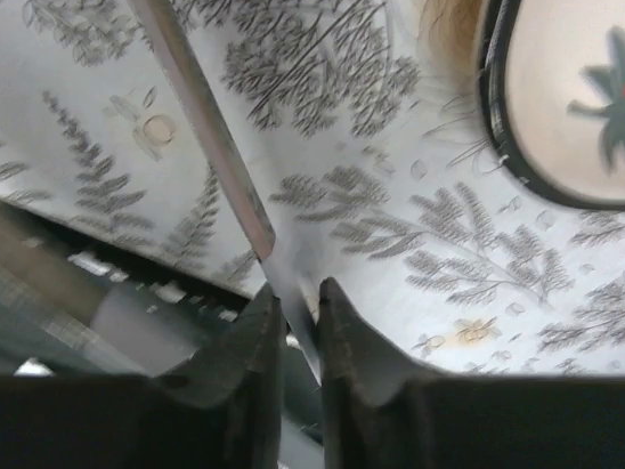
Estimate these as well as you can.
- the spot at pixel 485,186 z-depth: 0.147 meters.
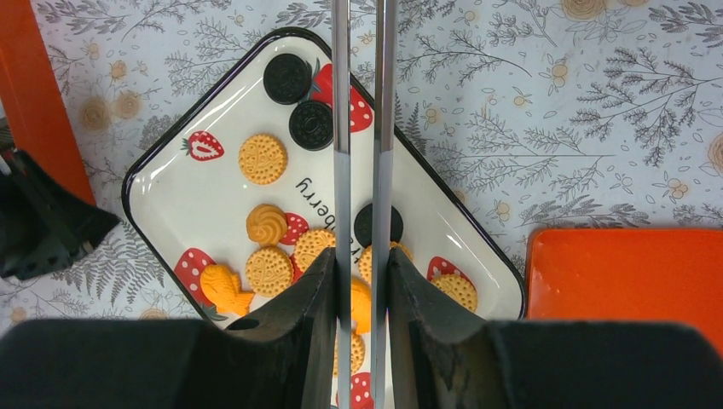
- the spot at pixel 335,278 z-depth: 0.118 meters.
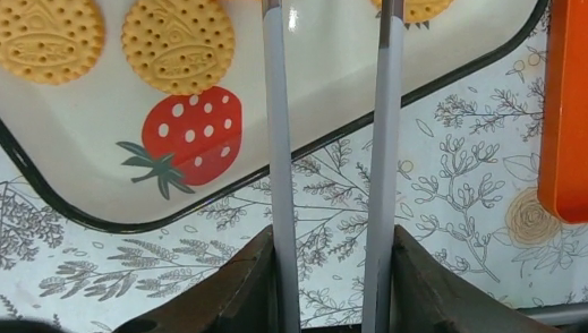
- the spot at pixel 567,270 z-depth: 0.295 meters.
